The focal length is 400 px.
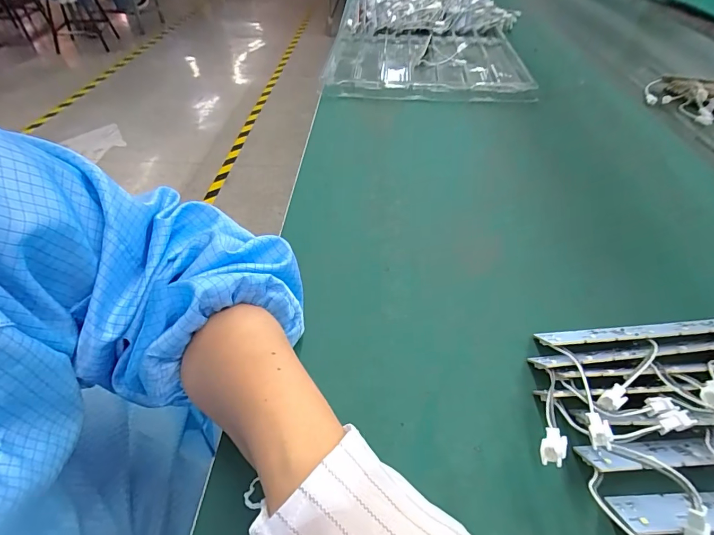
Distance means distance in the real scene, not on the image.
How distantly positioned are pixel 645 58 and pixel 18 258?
141.0cm

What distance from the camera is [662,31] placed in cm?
104.3

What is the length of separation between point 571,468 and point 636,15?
149.6 cm

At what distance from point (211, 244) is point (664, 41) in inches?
52.75

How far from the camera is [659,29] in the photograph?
104.6 centimetres

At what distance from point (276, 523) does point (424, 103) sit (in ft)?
1.851

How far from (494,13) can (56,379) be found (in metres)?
0.965

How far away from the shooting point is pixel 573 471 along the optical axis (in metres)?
0.223

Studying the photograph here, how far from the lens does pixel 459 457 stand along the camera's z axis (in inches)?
9.04

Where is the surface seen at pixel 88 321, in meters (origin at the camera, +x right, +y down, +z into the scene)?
(-0.145, 0.029, 0.215)

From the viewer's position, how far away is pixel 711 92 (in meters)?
0.572

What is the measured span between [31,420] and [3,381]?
0.034 m

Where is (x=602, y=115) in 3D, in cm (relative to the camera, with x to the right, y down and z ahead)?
(36.6, -22.6, 59.3)

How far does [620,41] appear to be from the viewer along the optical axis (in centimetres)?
111.3

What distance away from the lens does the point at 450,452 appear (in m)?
0.232

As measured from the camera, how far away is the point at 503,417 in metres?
0.245

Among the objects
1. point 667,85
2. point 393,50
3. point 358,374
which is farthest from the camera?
point 393,50

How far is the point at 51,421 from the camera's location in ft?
0.661

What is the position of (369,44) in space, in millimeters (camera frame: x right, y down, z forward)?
(24, -420, 748)

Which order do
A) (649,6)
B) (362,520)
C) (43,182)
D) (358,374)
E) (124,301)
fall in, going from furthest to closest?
(649,6) > (358,374) > (124,301) > (43,182) > (362,520)

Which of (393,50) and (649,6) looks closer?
(393,50)

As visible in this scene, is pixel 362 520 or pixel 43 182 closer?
pixel 362 520

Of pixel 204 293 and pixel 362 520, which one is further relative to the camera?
pixel 204 293
